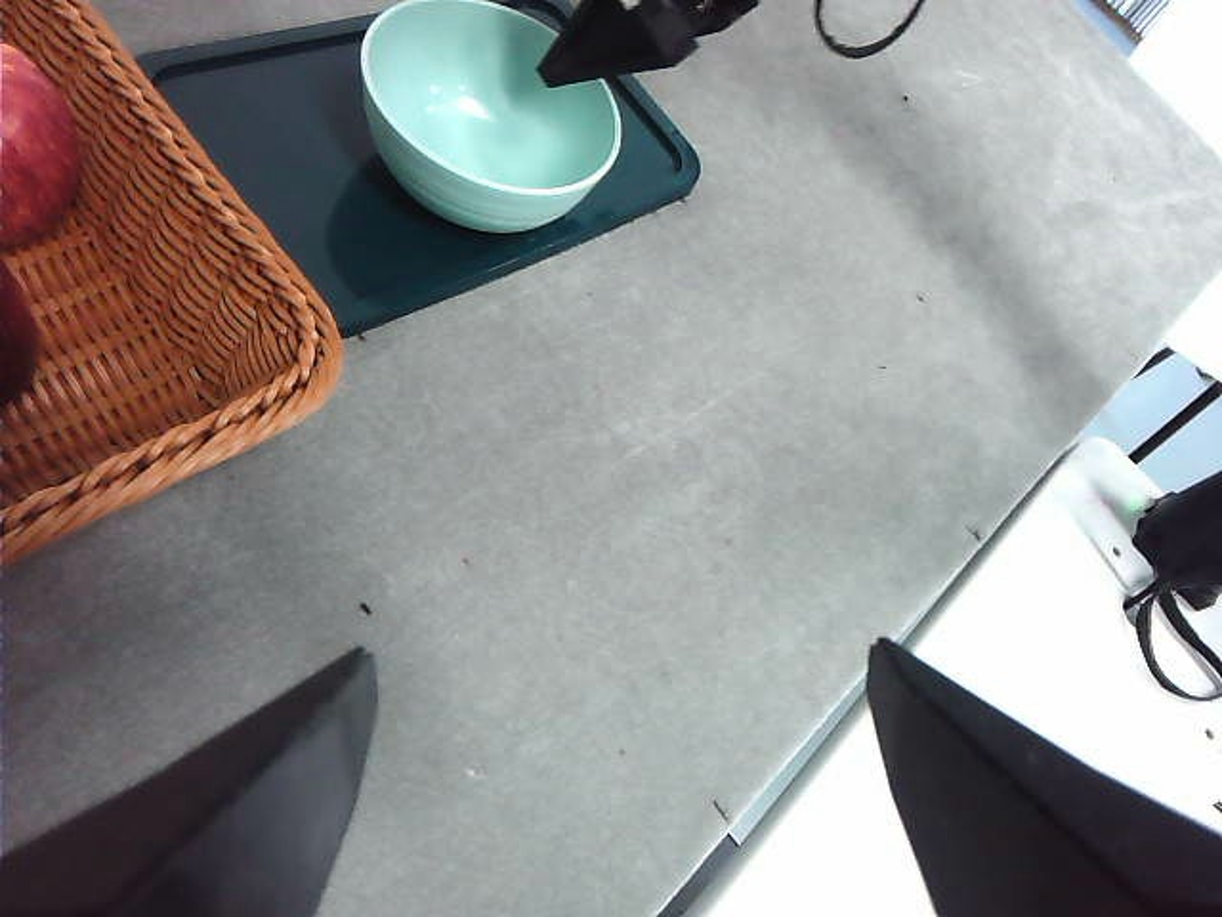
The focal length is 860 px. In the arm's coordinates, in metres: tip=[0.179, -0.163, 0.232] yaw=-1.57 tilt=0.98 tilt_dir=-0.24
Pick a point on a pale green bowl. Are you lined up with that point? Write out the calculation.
Pale green bowl: at (499, 151)
Where the gripper would land if it went straight down: (418, 880)
Gap right in the picture: about -0.004 m
Gap up in the picture: about 0.343 m
Picture right, in the arm's axes = (cos(yaw), sin(yaw)) = (cos(-1.57), sin(-1.57)) = (0.001, -1.000)
Picture up, in the arm's axes = (-sin(yaw), cos(yaw)) = (1.000, 0.001)
Move = gap right * picture right + gap up * picture up = -0.004 * (0.001, -1.000) + 0.343 * (1.000, 0.001) = (0.343, 0.004) m
New position = tip + move = (0.179, -0.163) + (0.343, 0.004) = (0.522, -0.159) m
Distance to move = sqrt(0.343^2 + 0.004^2) = 0.343 m
Lined up (within 0.02 m)? 0.343 >= 0.02, so no
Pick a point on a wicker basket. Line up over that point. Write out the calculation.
Wicker basket: at (193, 344)
Where the gripper would land if it went straight down: (418, 880)
Gap right in the picture: about -0.111 m
Gap up in the picture: about 0.177 m
Picture right, in the arm's axes = (cos(yaw), sin(yaw)) = (cos(-1.57), sin(-1.57)) = (0.001, -1.000)
Picture up, in the arm's axes = (-sin(yaw), cos(yaw)) = (1.000, 0.001)
Move = gap right * picture right + gap up * picture up = -0.111 * (0.001, -1.000) + 0.177 * (1.000, 0.001) = (0.177, 0.111) m
New position = tip + move = (0.179, -0.163) + (0.177, 0.111) = (0.356, -0.052) m
Distance to move = sqrt(0.177^2 + 0.111^2) = 0.209 m
Lined up to begin with (within 0.02 m)? 0.209 >= 0.02, so no
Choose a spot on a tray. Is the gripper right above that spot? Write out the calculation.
Tray: at (270, 104)
Where the gripper would land if it went straight down: (418, 880)
Gap right in the picture: about -0.115 m
Gap up in the picture: about 0.329 m
Picture right, in the arm's axes = (cos(yaw), sin(yaw)) = (cos(-1.57), sin(-1.57)) = (0.001, -1.000)
Picture up, in the arm's axes = (-sin(yaw), cos(yaw)) = (1.000, 0.001)
Move = gap right * picture right + gap up * picture up = -0.115 * (0.001, -1.000) + 0.329 * (1.000, 0.001) = (0.329, 0.115) m
New position = tip + move = (0.179, -0.163) + (0.329, 0.115) = (0.508, -0.048) m
Distance to move = sqrt(0.329^2 + 0.115^2) = 0.349 m
Lined up (within 0.02 m)? 0.349 >= 0.02, so no
